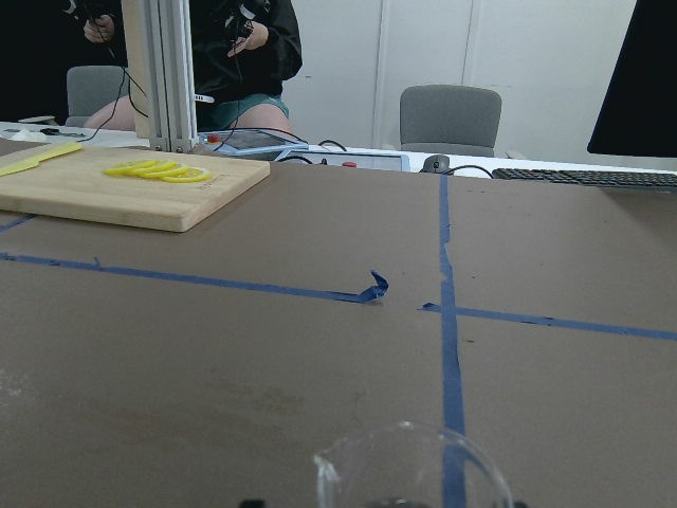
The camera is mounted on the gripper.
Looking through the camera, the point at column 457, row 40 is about 236.3 cm away.
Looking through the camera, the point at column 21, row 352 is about 27.4 cm away.
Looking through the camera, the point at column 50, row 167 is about 57.8 cm away.
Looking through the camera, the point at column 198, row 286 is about 35.9 cm away.
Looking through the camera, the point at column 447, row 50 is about 238.5 cm away.
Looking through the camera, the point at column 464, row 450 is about 22.3 cm away.
